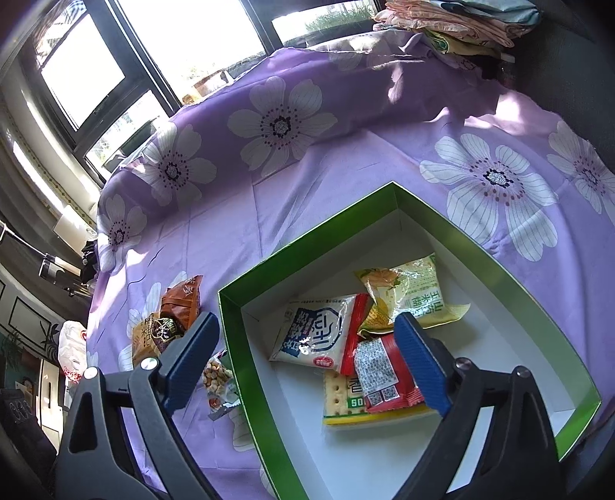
- I want to know how far point (323, 425) is from the camera. I need it in inches.
- 6.3 inches
- What's the depth to point (391, 353), in inches?
- 6.0 inches
- Where along the depth axis is point (239, 332), counting from the camera, in inches?
- 7.8 inches
- Please compute the straight-line distance between point (323, 425) and point (391, 353). I need it in inches.
- 3.5 inches
- Taking depth into account, what's the distance between point (358, 299) and point (277, 349), in inches?
- 3.5 inches
- I want to know how far point (277, 349) is from the camera. I need it in inches.
- 8.2 inches
- What is the depth value of point (358, 299), in inches?
- 7.7 inches
